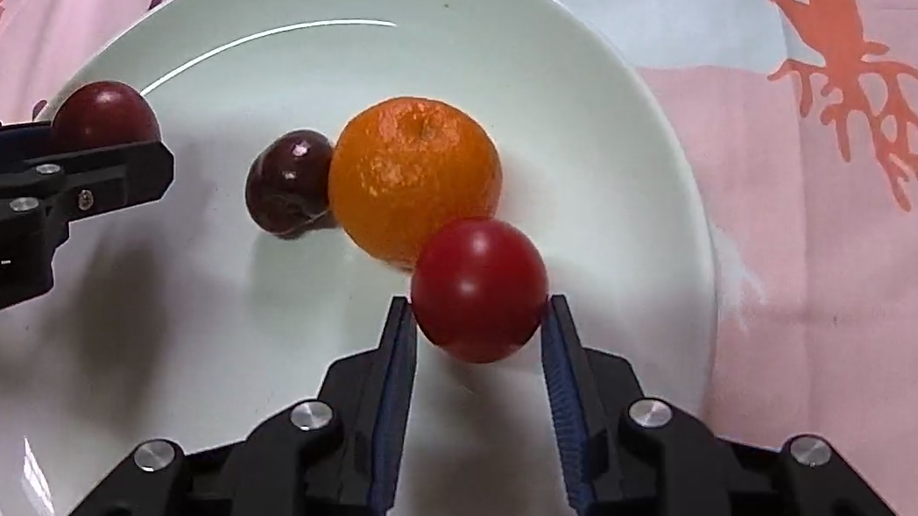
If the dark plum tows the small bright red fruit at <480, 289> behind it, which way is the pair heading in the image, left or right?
left
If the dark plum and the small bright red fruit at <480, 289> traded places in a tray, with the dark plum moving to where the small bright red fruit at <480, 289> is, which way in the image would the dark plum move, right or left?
right
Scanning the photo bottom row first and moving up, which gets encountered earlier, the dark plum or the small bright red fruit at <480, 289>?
the small bright red fruit
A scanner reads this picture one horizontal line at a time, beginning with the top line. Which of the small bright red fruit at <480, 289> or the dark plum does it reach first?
the dark plum
